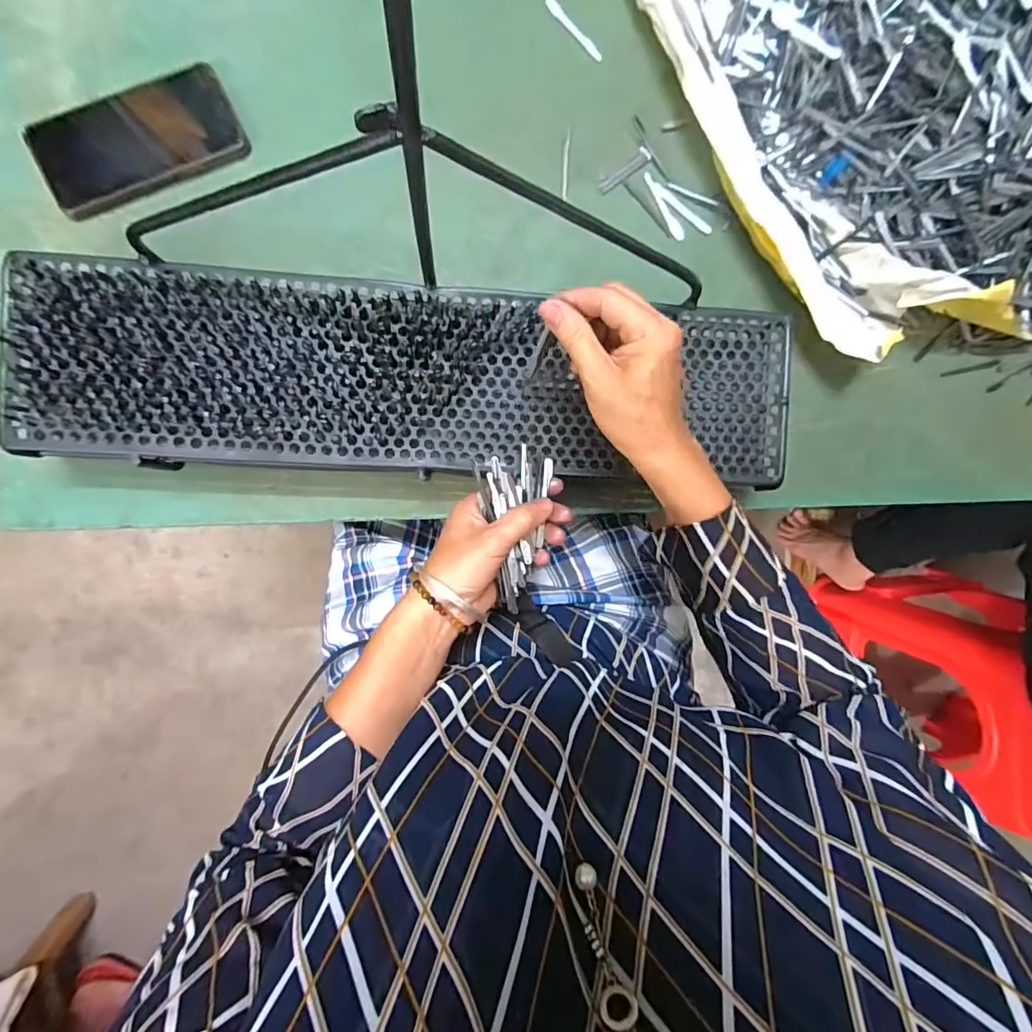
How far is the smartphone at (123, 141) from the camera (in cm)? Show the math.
Edges: (43, 179), (233, 105)
Physical size across the line of sight ≈ 16.9 cm
Size in the image = sqrt((233 - 43)^2 + (179 - 105)^2) = 204 px
Focal length ≈ 480 px
Depth = focal length * physical size / size in the image = 480 * 16.9 / 204 = 39.8 cm
